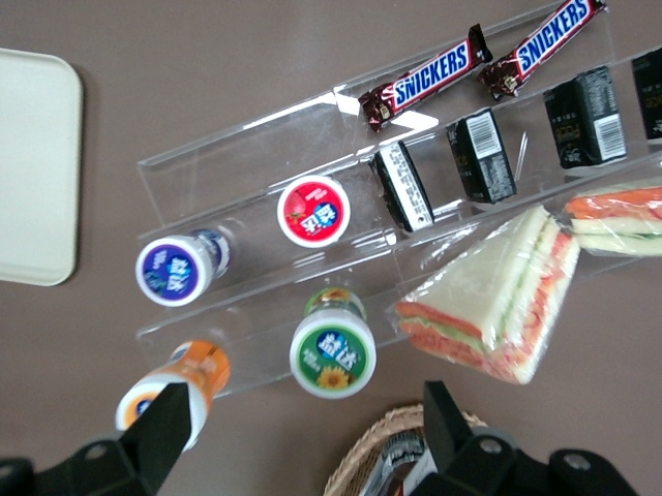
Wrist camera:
Camera distance of the purple-lidded bottle at (x=176, y=270)?
30.8 cm

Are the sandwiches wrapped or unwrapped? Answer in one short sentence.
The sandwiches are wrapped in clear plastic.

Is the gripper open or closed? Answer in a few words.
It is open.

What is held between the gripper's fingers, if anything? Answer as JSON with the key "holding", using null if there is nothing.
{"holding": null}

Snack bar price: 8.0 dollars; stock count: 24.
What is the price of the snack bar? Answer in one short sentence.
The snack bar costs 8.0 dollars.

which is nearer, the orange-lidded bottle at (x=203, y=366) or the green gum at (x=333, y=348)
the green gum

